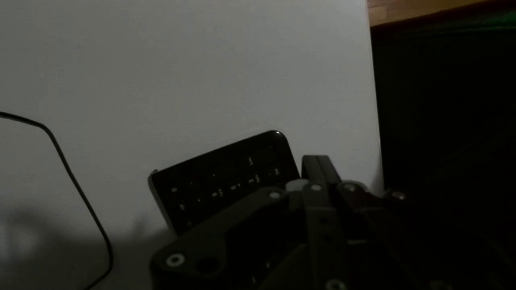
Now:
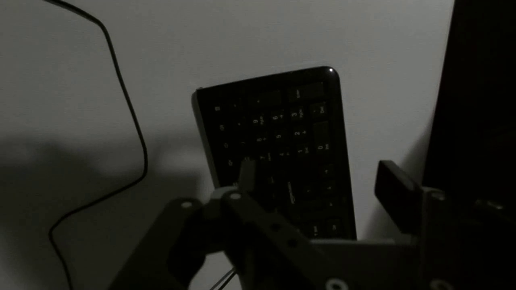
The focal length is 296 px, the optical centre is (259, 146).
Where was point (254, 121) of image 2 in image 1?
[213, 193]
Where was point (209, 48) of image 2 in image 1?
[157, 131]
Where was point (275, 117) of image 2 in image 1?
[233, 187]
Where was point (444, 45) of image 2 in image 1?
[374, 94]
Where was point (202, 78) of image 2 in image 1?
[155, 161]
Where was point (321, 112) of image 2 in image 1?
[277, 173]
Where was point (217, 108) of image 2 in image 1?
[173, 188]
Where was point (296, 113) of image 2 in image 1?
[253, 179]
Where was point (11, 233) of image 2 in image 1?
out of view
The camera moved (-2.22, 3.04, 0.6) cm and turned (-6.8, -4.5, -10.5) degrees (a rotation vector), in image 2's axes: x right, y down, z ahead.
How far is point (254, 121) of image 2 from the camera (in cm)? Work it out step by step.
Same point in image 1: (213, 193)
Lens distortion: small
With the camera's turn undone = (213, 193) rotated by (6.8, 4.5, 10.5) degrees = (232, 151)
Parallax in y = 151 − 121 = 30 px
Pixels from centre = 151 − 146 = 5 px
Depth = (focal length × move down − pixels from centre × move ahead) / parallax = (296 × 3.04 − 5 × 0.6) / 30 = (899.84 − 3) / 30 = 896.84 / 30 = 29.9 cm
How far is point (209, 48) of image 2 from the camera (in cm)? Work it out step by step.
Same point in image 1: (157, 131)
Lens distortion: small
With the camera's turn undone = (157, 131) rotated by (6.8, 4.5, 10.5) degrees = (188, 80)
Parallax in y = 80 − 48 = 32 px
Pixels from centre = 80 − 146 = -66 px
Depth = (focal length × move down − pixels from centre × move ahead) / parallax = (296 × 3.04 − (-66) × 0.6) / 32 = (899.84 − (-39.6)) / 32 = 939.44 / 32 = 29.4 cm
